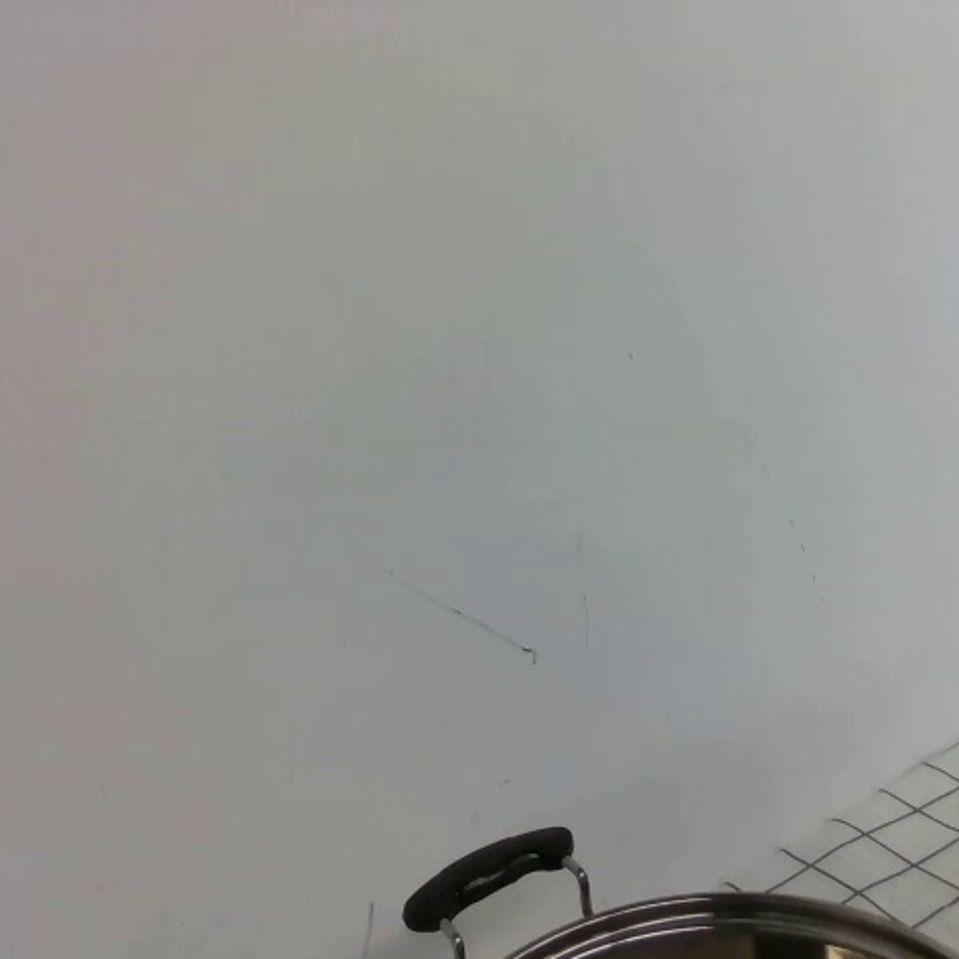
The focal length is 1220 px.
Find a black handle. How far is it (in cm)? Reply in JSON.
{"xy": [509, 860], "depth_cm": 53.3}
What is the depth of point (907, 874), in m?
0.744
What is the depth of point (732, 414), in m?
0.681
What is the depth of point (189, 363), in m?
0.515
